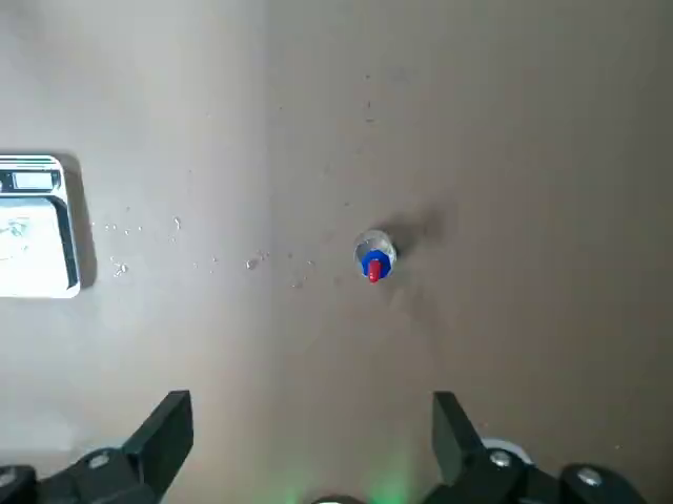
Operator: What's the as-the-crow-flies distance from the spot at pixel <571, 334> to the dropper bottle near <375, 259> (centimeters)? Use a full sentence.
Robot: The distance from the spot at pixel <571, 334> to the dropper bottle near <375, 259> is 35.5 centimeters.
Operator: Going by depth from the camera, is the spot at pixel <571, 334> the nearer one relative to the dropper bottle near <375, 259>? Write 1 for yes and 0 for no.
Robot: 0
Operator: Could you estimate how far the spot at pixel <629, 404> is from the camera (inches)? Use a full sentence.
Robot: The spot at pixel <629, 404> appears at a camera distance of 25.0 inches.
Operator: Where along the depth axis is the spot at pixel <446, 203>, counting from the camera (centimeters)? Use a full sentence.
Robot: From the viewpoint of this photo, the spot at pixel <446, 203> is 57.0 centimeters away.
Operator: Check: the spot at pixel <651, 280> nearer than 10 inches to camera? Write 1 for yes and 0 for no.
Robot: 0
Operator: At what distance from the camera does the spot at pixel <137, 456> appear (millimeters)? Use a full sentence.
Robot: Relative to the camera, the spot at pixel <137, 456> sits at a depth of 106 millimeters.
